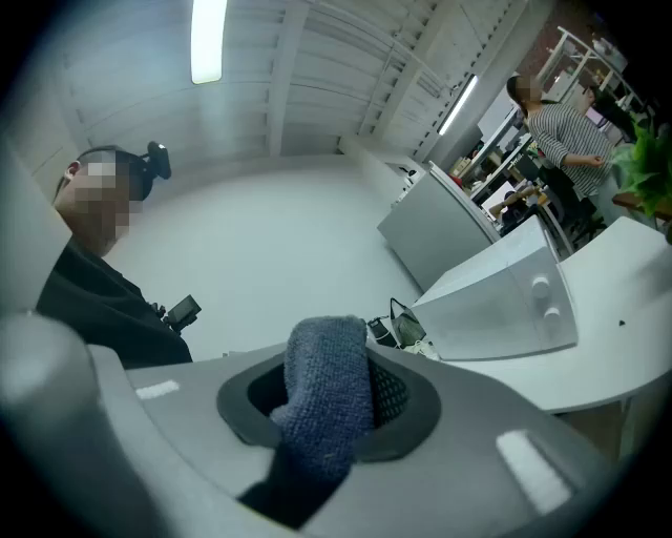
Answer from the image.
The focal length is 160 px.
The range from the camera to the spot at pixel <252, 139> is 1182 mm.
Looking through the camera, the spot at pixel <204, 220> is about 874 mm away.
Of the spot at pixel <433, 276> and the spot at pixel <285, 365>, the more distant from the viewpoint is the spot at pixel <433, 276>.
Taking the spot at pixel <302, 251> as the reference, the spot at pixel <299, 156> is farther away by 528 mm.
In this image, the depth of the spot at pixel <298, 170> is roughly 1338 mm.
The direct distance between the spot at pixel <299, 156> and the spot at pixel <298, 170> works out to 321 mm.
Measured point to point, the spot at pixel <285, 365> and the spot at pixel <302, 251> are 914 mm apart.
